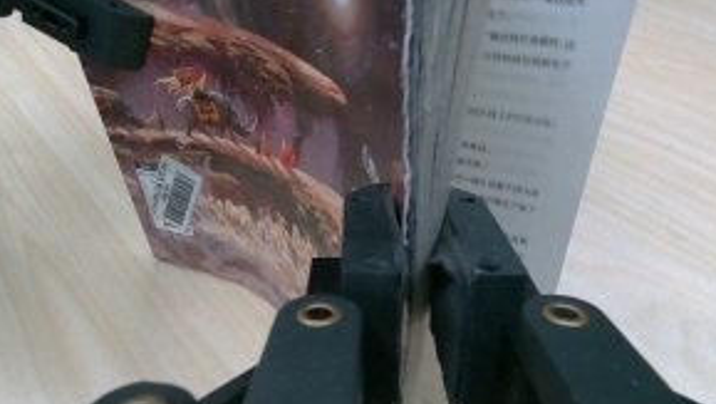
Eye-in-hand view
Please compare point 8,43 and point 248,306 and say which is nearer to the camera.

point 248,306

Does the camera see point 58,63 from a shorter distance than point 224,229?

no

Give me the difference in range between point 159,377 and point 248,80, the first being farther.

about 61 mm

What is the distance between the camera and point 692,33?

about 373 mm

Please compute the straight-line distance between point 224,229 and point 58,63.

about 280 mm

What's the 3D distance point 248,306 to point 692,33?

about 353 mm

